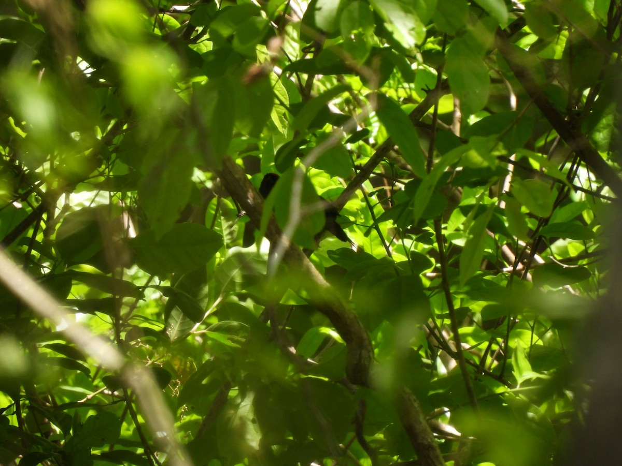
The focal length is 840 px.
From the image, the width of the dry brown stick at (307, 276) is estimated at 23 millimetres.
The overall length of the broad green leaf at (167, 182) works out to 103 millimetres.
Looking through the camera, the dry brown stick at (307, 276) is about 1072 millimetres away.
